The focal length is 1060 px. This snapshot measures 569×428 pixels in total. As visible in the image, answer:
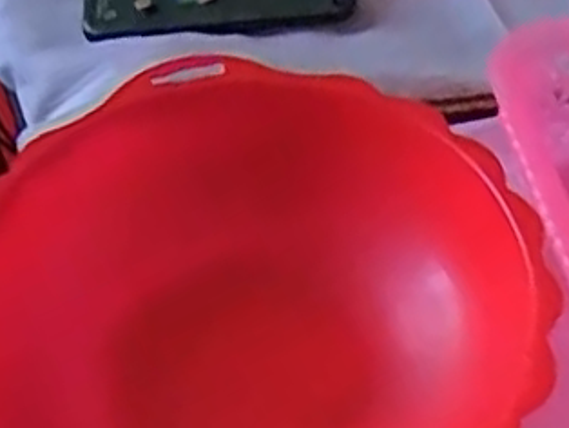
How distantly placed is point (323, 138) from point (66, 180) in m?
0.12

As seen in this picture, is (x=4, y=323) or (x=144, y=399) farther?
(x=144, y=399)

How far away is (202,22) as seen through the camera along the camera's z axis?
0.61 meters

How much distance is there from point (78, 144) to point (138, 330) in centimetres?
9.2

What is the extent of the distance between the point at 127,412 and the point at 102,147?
0.406 ft

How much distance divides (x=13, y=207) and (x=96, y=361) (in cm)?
8.4

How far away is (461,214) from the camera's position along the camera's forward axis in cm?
47.4

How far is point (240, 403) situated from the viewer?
518mm

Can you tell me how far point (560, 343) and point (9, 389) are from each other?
9.57 inches

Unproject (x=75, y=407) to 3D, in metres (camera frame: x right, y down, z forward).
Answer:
(-0.094, 0.087, 0.484)

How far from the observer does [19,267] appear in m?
0.46

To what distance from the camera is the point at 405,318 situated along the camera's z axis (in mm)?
440

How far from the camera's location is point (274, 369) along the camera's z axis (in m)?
0.53

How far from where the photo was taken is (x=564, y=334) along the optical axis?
47.5cm

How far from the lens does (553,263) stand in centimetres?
42.4

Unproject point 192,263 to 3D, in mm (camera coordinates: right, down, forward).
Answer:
(-44, 24, 518)

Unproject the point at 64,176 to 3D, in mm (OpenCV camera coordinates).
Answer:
(-98, -17, 475)

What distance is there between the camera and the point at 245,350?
524mm

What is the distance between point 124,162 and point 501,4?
0.27 meters
